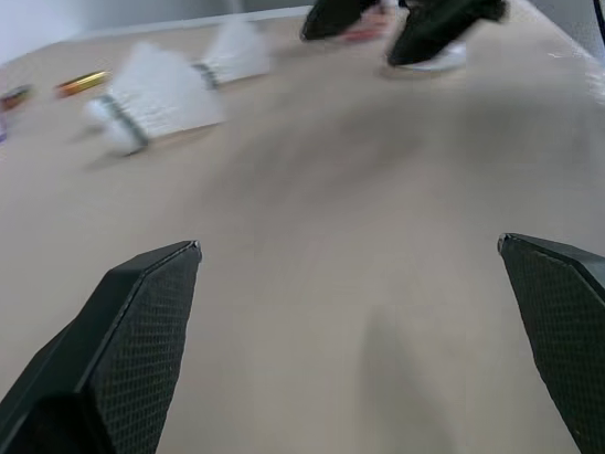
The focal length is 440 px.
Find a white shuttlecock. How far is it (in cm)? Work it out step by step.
Position in the image: (159, 97)
Endpoints: (105, 135), (196, 71)
Size in the image = √((196 - 105)² + (135 - 71)²) = 111 px
Actual size ≈ 8.3 cm
Depth = focal length × actual size / size in the image = 440 × 8.3 / 111 = 32.9 cm
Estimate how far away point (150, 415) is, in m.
0.071
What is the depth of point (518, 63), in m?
0.350
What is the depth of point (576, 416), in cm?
7.2
